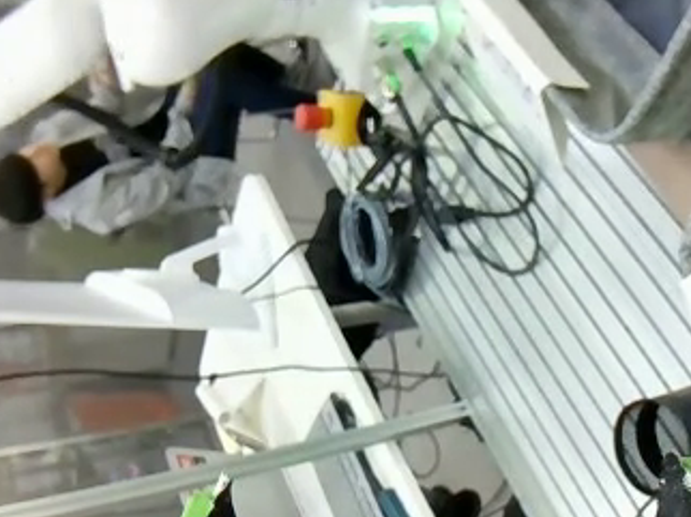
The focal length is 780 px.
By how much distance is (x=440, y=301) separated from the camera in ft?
3.18

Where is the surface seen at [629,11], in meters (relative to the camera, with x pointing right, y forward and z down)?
(0.187, 0.484, -0.169)

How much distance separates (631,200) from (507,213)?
0.598 feet

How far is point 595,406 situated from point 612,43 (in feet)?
1.27

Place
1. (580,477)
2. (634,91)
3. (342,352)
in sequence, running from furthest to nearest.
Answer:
(342,352) > (580,477) > (634,91)

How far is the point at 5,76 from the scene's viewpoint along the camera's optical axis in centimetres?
81.8

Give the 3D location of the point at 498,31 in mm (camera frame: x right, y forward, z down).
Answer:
(97, 488, -149)

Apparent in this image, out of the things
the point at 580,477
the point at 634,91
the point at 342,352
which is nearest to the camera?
the point at 634,91

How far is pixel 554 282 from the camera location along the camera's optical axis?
0.78 metres

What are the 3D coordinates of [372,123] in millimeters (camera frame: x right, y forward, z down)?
(36, 1086, -190)

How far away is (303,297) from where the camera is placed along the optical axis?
1067mm

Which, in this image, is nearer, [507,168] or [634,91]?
[634,91]

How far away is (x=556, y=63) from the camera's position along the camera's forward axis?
467mm

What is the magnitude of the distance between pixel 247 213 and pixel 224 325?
0.22 m

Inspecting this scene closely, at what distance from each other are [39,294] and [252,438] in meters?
0.41

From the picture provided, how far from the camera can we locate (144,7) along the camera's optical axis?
32.06 inches

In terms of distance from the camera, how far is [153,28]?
83.0cm

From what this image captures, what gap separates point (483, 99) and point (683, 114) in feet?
1.42

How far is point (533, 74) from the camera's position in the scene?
1.513 feet

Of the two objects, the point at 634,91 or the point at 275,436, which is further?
the point at 275,436

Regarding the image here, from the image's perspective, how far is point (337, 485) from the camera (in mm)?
1032

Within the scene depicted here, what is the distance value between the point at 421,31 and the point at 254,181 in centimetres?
41.5
